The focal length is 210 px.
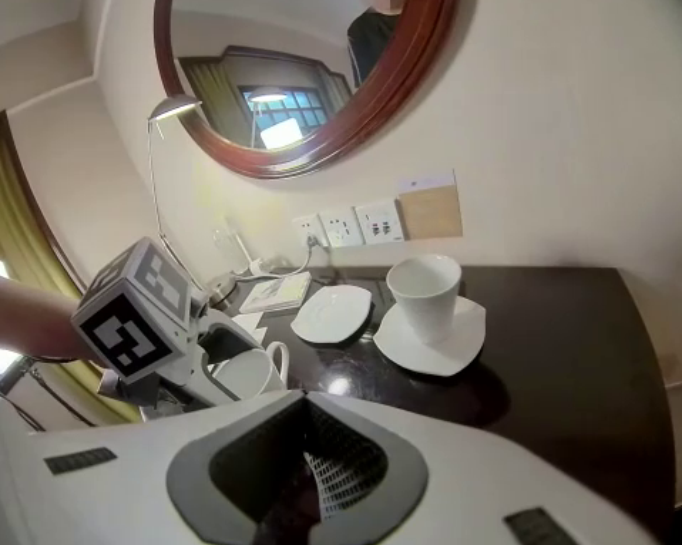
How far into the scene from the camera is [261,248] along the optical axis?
2.287ft

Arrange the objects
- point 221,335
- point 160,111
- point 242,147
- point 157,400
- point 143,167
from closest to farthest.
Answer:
point 157,400 < point 221,335 < point 160,111 < point 242,147 < point 143,167

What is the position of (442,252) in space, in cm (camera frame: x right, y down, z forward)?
(19.7, -3.9, 40.9)

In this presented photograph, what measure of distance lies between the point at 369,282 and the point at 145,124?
1099 millimetres

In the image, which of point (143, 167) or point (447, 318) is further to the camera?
point (143, 167)

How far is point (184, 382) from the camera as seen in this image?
0.124m

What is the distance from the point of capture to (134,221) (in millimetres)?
847

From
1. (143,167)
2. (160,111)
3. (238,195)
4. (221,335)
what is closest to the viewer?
(221,335)

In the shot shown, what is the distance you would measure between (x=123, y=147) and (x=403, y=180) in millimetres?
1479

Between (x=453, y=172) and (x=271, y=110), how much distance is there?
372 millimetres

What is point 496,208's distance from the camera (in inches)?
12.49

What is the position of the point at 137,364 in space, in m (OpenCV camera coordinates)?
(-0.136, 0.063, 0.098)

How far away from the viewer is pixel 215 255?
914mm

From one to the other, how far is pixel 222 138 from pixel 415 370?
2.178 feet

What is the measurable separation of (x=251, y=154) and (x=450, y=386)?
0.587m

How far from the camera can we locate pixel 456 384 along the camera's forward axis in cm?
21.9

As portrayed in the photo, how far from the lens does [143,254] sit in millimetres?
112

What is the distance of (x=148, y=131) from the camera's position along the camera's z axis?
32.2 centimetres

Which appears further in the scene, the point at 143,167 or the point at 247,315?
the point at 143,167

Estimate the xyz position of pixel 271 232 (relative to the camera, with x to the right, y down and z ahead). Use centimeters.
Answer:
(-21.0, -12.3, 62.3)

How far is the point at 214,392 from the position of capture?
0.143m

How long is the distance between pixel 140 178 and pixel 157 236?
1.204 ft
